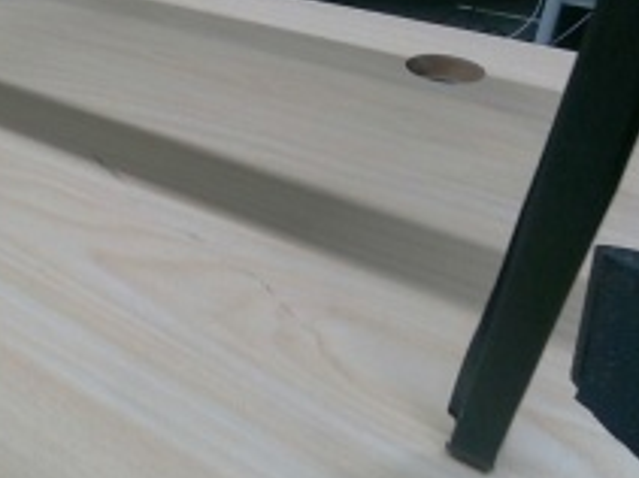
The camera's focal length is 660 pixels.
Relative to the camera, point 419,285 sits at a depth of 22.3 centimetres.
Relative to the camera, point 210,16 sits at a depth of 44.1 centimetres.
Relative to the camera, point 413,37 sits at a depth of 42.7 centimetres.
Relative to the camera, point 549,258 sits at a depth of 12.5 centimetres.
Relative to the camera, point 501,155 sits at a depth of 29.9 centimetres.
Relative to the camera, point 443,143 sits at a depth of 30.7 centimetres.
